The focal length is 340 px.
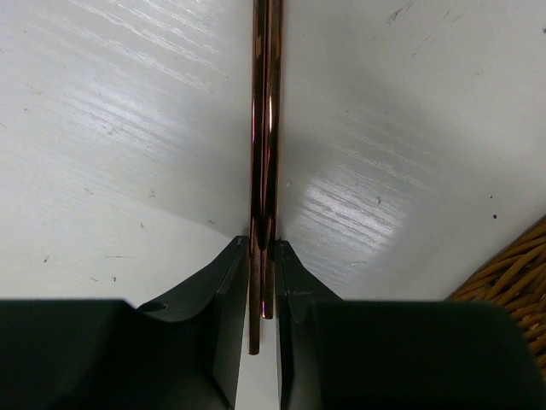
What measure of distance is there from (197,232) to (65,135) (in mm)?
64

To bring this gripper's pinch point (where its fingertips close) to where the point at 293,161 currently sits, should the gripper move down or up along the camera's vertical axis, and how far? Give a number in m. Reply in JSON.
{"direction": "up", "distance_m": 0.035}

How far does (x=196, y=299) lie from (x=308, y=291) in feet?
0.093

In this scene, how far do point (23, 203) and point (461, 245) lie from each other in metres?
0.197

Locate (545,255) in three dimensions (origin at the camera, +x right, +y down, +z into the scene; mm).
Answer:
(118, 21, 143)

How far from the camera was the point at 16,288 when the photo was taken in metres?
0.168

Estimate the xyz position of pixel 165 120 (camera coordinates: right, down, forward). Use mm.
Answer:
(-40, -32, 123)

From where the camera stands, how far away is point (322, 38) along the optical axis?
0.359 ft

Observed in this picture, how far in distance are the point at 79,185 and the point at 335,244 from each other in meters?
0.114

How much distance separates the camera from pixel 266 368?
0.687 feet

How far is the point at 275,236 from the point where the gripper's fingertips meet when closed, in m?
0.008

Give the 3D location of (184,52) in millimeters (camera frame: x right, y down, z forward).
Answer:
(-29, -52, 111)

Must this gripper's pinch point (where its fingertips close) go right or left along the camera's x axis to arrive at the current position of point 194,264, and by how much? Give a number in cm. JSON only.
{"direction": "left", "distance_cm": 3.2}

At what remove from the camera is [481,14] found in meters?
0.106

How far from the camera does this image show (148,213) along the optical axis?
145mm

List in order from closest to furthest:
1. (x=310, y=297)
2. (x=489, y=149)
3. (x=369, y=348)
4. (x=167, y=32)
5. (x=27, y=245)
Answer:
(x=369, y=348), (x=310, y=297), (x=167, y=32), (x=489, y=149), (x=27, y=245)

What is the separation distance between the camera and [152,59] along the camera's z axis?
0.112m

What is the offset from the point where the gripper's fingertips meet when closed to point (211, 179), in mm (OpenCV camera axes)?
(-19, -28, -13)

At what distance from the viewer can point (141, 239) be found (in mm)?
153

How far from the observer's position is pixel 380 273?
0.547 feet

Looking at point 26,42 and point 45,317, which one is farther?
point 26,42

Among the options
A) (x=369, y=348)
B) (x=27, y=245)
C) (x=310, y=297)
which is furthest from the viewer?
(x=27, y=245)

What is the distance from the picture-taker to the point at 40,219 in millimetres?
145

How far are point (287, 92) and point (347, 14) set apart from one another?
0.100 ft

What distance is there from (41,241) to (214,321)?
127 mm

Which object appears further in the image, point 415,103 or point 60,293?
point 60,293

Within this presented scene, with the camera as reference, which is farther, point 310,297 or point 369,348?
point 310,297
